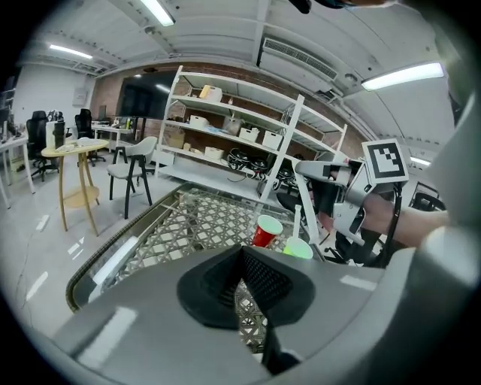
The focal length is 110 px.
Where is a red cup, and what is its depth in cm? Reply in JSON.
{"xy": [269, 228], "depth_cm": 28.9}
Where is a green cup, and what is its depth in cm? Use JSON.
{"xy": [296, 247], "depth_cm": 24.4}
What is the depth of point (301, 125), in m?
2.03
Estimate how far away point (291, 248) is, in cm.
23.8
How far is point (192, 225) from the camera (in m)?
0.33
